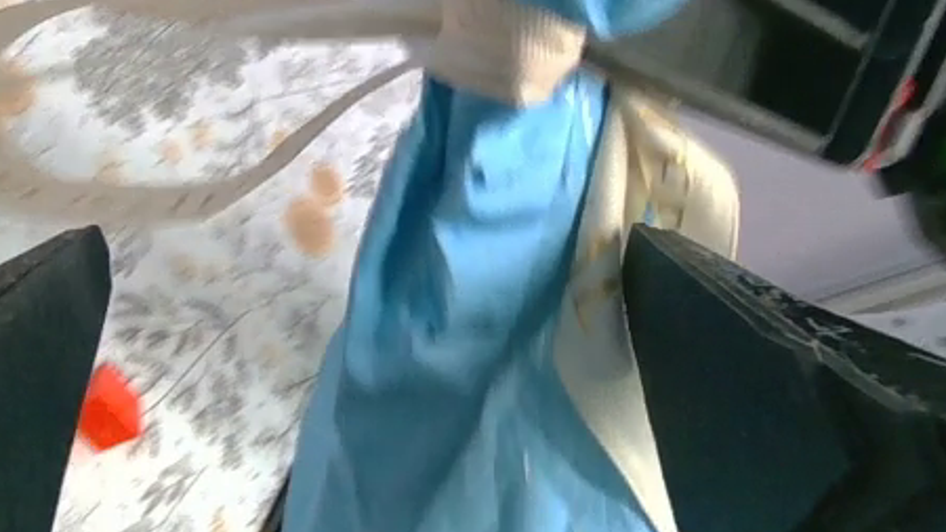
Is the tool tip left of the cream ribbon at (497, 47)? yes
